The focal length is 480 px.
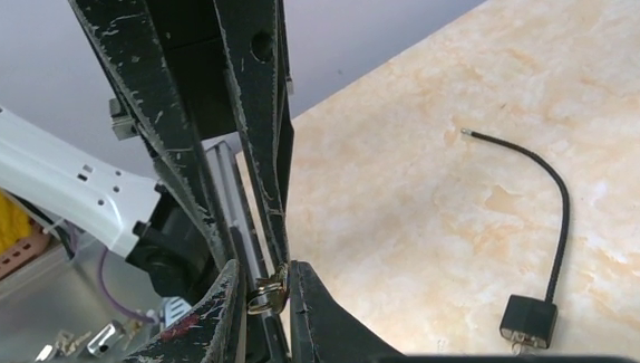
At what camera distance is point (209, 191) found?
15.5 cm

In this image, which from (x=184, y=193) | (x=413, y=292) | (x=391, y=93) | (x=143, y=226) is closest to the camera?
(x=184, y=193)

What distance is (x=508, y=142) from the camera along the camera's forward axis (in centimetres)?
50.9

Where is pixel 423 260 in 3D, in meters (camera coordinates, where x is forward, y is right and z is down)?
(0.457, 0.096, 0.075)

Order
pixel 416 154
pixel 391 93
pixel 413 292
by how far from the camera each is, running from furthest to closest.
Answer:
1. pixel 391 93
2. pixel 416 154
3. pixel 413 292

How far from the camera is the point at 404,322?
422 millimetres

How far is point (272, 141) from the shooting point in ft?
0.515

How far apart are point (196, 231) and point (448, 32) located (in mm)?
462

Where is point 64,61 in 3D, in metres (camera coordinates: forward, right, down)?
(0.627, -0.342, -0.160)

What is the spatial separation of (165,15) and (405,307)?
1.155 feet

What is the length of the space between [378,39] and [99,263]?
1.749 ft

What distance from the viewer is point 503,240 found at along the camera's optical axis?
434 mm

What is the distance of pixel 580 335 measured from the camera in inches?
13.95

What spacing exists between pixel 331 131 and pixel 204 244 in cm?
27.9

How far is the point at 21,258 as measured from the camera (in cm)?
75.9

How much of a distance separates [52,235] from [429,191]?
2.088 ft

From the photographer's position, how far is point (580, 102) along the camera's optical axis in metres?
0.505

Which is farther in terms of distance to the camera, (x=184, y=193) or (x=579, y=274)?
(x=579, y=274)

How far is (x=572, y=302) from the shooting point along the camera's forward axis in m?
0.373

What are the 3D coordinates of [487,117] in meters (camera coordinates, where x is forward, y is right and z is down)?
(0.546, 0.183, -0.069)

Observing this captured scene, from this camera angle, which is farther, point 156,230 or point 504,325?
point 156,230

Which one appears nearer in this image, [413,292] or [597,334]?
[597,334]

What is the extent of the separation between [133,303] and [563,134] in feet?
1.724
